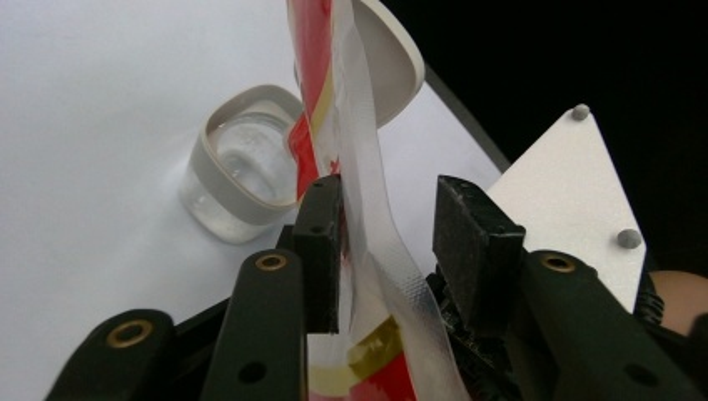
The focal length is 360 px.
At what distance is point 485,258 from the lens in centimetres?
7.4

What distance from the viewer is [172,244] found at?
0.876 feet

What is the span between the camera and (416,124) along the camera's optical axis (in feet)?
1.451

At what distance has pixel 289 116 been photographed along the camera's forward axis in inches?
9.77

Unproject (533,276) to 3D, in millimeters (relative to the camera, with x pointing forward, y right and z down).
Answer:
(69, 34, 14)

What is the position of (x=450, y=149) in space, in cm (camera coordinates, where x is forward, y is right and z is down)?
(46.0, 12.2, -6.5)

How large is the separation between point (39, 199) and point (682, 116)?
47.85 inches

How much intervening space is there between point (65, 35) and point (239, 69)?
5.12 inches

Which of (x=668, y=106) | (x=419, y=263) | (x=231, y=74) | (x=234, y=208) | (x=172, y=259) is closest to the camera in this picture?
(x=234, y=208)

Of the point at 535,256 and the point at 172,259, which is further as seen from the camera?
the point at 172,259

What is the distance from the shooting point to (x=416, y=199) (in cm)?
40.6

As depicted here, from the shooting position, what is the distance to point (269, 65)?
360 mm

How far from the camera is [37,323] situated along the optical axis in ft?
0.710

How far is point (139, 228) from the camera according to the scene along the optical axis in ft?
0.851

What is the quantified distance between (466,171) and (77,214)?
402mm

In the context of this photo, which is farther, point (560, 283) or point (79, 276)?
point (79, 276)

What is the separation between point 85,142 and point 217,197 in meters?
0.121

